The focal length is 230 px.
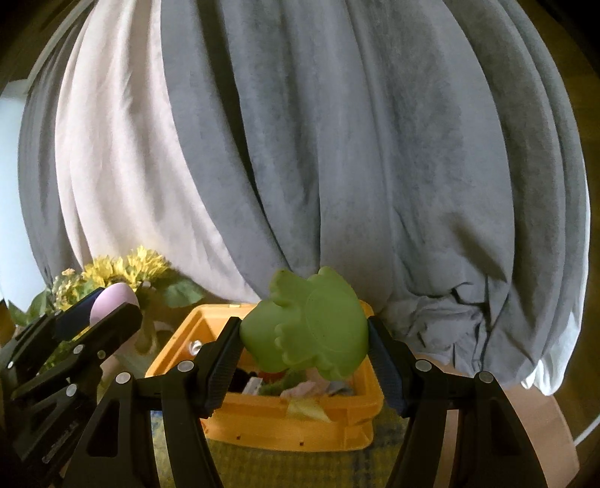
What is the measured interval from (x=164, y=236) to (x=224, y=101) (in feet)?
0.91

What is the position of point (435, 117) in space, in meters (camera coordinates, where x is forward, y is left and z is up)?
(0.218, -0.169, 0.180)

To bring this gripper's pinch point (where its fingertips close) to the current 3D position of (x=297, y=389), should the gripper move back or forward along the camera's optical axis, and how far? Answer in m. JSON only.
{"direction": "forward", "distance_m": 0.156}

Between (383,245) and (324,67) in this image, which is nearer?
(324,67)

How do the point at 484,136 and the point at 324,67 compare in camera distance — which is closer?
the point at 484,136

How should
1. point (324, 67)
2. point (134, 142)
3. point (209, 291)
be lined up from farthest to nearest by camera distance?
point (209, 291) → point (134, 142) → point (324, 67)

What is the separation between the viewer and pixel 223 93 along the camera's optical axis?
27.1cm

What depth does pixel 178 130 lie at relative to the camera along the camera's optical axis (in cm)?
33.8

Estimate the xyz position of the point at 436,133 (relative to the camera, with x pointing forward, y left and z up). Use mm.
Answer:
(230, -172, 161)

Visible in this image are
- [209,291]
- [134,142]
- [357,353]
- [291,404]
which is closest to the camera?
[357,353]

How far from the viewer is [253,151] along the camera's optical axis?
31.0cm

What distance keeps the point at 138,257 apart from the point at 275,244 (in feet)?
0.84

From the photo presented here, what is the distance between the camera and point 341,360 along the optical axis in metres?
0.09

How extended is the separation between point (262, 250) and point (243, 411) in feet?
0.80

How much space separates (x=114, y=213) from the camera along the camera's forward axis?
0.38 m

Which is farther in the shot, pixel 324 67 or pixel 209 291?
pixel 209 291

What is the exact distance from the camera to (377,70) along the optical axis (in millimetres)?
260

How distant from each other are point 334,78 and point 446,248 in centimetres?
29.8

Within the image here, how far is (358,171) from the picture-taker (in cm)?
28.4

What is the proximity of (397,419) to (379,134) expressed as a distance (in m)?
0.43

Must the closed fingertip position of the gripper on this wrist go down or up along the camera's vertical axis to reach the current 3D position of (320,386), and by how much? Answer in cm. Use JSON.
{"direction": "down", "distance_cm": 14.7}

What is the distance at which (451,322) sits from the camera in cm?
34.7

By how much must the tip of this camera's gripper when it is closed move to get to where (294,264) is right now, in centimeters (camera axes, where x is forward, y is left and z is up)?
(26.5, 1.6, 2.7)

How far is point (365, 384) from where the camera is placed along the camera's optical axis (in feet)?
0.70

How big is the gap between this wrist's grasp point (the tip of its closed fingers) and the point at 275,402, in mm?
126

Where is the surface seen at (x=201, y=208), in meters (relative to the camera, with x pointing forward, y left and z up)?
(0.445, 0.213, 0.104)

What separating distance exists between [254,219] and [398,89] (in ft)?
0.99
